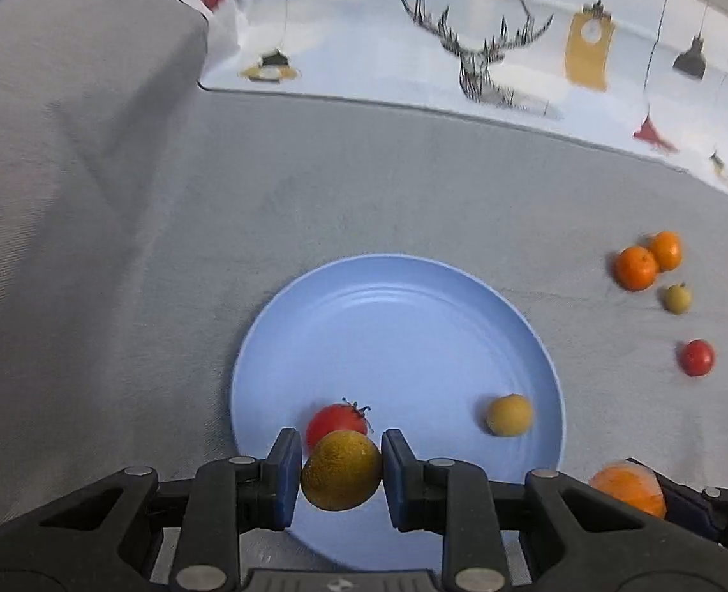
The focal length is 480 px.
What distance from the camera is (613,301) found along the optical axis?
0.352m

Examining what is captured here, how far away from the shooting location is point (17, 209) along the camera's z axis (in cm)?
17.7

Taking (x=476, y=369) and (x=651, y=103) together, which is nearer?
(x=476, y=369)

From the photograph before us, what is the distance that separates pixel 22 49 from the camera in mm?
195

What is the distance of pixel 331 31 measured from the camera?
495 millimetres

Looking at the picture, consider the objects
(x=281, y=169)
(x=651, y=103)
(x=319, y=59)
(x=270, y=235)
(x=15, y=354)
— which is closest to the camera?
(x=15, y=354)

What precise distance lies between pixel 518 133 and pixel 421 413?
32.2cm

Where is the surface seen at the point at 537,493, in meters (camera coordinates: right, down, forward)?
(0.035, 0.039, 0.085)

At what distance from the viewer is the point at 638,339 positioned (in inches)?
13.19

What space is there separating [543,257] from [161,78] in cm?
32.6

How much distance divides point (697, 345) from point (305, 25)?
52.4 centimetres

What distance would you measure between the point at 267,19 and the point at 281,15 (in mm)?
18

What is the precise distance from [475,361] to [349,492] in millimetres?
179

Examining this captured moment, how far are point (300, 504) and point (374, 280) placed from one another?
0.146 m

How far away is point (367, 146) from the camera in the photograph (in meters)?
0.403

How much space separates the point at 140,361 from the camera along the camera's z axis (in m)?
0.264

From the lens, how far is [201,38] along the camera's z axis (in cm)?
35.2

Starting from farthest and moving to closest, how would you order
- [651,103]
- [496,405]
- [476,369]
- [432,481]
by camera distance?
[651,103] → [476,369] → [496,405] → [432,481]

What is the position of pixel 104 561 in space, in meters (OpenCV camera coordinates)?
(-0.039, 0.039, 0.055)

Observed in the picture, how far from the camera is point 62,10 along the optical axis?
22.5cm

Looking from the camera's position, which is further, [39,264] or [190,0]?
[190,0]

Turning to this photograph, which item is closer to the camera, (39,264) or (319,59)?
(39,264)

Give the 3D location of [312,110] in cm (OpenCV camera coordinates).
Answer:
(-4.7, -17.5, 42.3)
